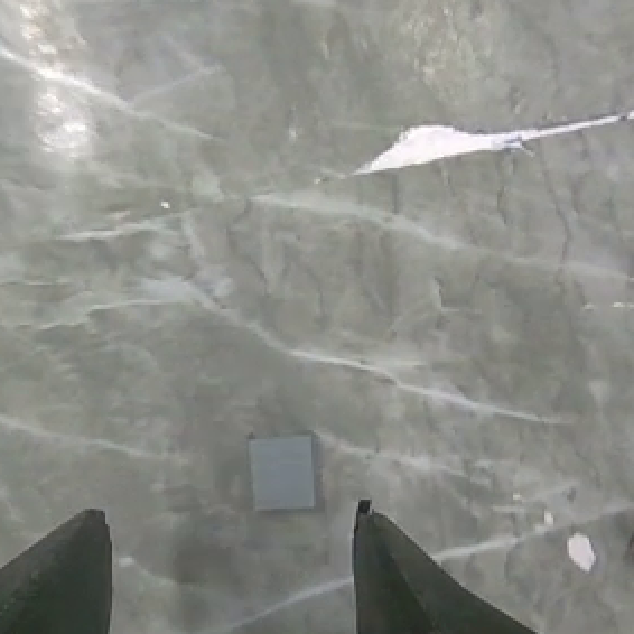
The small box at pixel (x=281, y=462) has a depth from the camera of 0.174 m.
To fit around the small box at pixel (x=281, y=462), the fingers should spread 0.013 m.
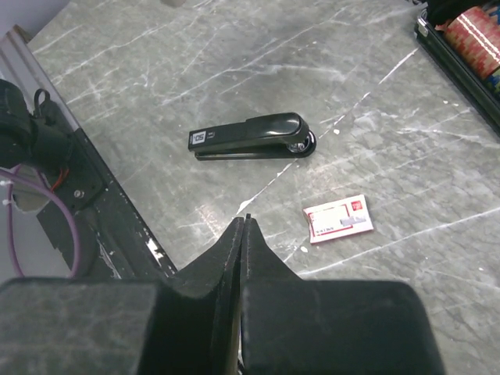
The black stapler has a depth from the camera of 0.317 m.
